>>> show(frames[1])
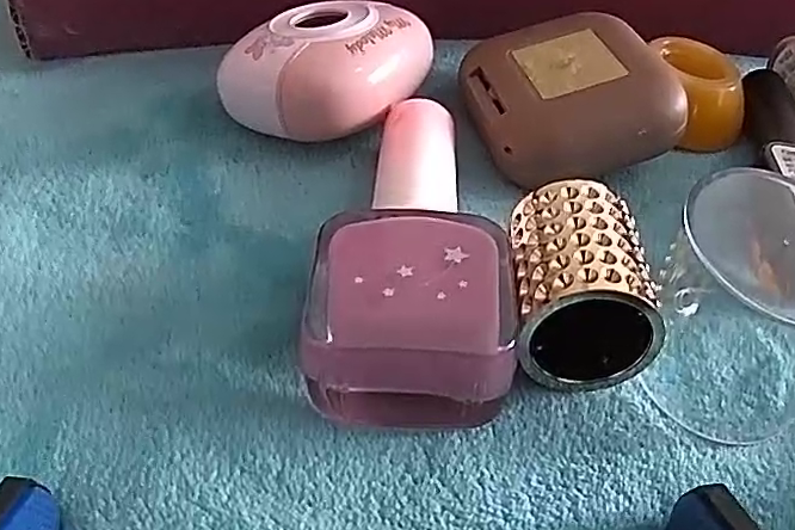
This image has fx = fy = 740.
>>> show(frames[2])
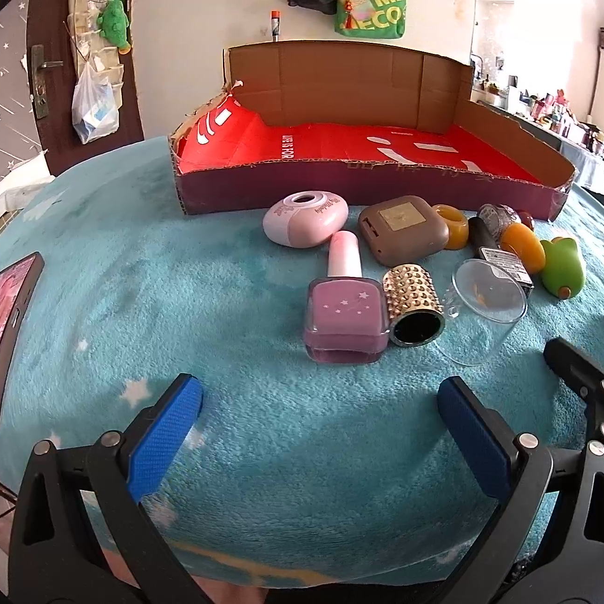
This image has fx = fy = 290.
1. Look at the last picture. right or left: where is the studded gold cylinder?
Right
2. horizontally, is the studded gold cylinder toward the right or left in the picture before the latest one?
Right
